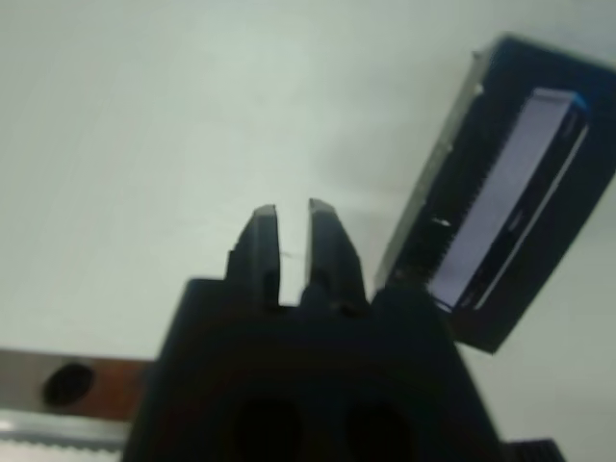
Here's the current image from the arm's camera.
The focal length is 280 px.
Which is further into the scene, point (61, 341) or the spot at (511, 192)?
point (61, 341)
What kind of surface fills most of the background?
A plain whitish surface
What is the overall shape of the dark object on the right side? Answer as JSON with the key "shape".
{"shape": "rectangular"}
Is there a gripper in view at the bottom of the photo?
Yes, a dark one
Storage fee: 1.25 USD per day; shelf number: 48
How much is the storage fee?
1.25 USD per day
